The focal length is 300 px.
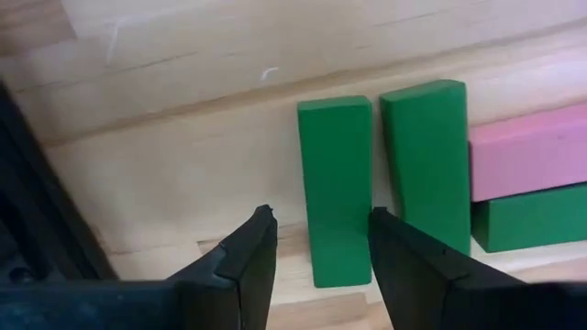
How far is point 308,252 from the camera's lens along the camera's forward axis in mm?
132

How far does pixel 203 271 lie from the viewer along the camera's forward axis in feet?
0.20

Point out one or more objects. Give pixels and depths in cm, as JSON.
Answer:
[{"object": "pink block", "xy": [530, 164], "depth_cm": 9.8}]

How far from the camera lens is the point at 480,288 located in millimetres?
50

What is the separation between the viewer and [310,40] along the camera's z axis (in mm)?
98

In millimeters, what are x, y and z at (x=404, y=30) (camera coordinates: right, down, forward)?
(35, -45, 96)

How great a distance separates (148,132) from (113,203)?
1.50 inches

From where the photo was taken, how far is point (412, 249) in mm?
72

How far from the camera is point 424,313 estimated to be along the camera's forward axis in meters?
0.07

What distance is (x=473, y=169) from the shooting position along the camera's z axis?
0.10 meters

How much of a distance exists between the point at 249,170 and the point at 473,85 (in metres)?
0.09

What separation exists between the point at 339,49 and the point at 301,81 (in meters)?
0.02

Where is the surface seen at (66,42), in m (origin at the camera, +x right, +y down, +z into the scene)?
(-0.078, -0.043, 0.100)

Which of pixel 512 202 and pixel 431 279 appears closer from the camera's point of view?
pixel 431 279

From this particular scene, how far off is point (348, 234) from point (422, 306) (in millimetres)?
45

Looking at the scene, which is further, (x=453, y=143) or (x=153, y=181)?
(x=153, y=181)

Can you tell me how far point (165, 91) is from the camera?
0.11 metres
